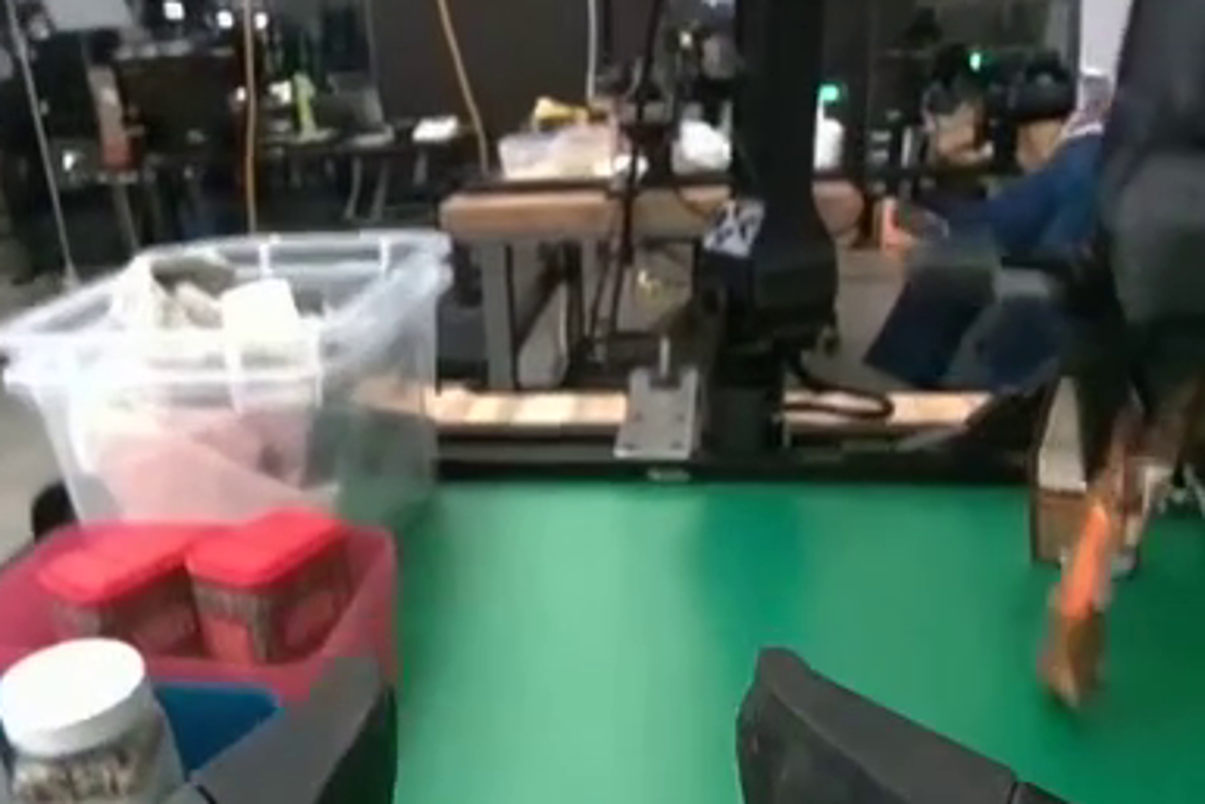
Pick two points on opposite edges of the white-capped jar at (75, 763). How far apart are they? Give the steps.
Actual span ≈ 4.9 cm
Edge pixels: (14, 775), (174, 745)
Span in the image = √((174 − 14)² + (775 − 745)²) = 163 px
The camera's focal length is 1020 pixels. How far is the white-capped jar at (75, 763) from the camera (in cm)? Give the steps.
Distance = focal length × actual span / span in the image = 1020 × 4.9 / 163 = 30.7 cm
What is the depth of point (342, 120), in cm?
482.8
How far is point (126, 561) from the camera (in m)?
0.464
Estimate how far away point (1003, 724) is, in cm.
44.2
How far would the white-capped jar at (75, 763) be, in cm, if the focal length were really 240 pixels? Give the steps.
Distance = focal length × actual span / span in the image = 240 × 4.9 / 163 = 7.2 cm
